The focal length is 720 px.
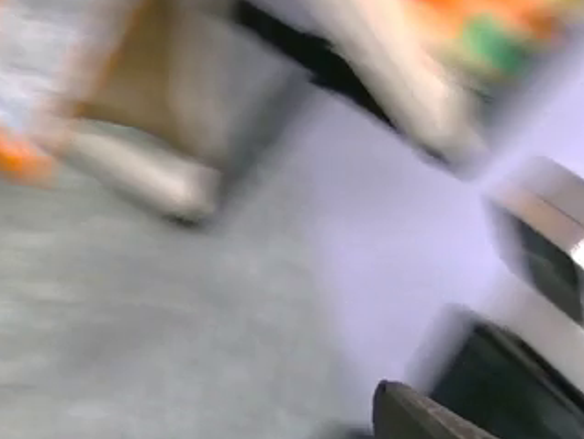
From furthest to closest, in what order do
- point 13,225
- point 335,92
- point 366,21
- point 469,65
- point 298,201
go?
point 298,201, point 335,92, point 469,65, point 13,225, point 366,21

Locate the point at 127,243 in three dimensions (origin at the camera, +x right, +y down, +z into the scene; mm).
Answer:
(-121, 17, 520)

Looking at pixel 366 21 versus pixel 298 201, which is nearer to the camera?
pixel 366 21

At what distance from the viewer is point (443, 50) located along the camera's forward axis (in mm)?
443

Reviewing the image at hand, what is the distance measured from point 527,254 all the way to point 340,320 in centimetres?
56.5

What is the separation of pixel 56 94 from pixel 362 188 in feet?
1.425

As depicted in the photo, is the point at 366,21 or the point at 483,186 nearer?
the point at 366,21

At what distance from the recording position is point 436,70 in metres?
0.440

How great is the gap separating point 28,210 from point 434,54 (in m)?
0.261

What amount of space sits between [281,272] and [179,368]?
0.194 meters

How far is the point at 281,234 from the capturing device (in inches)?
28.49

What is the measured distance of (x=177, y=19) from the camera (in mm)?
514

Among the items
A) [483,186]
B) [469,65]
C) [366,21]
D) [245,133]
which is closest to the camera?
[366,21]

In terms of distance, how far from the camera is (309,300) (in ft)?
2.454

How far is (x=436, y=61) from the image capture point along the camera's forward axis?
0.440 m

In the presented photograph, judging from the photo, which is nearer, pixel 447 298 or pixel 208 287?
pixel 208 287

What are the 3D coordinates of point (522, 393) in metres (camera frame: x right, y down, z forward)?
(0.071, 0.055, 0.230)

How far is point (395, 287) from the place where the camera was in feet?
2.533

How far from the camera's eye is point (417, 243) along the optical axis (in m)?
0.755

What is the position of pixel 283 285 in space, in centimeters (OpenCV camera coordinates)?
(-0.9, 6.5, 70.8)

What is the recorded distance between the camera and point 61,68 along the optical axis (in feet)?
1.303

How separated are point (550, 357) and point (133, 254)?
1.118 ft

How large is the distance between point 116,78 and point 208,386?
0.832 feet
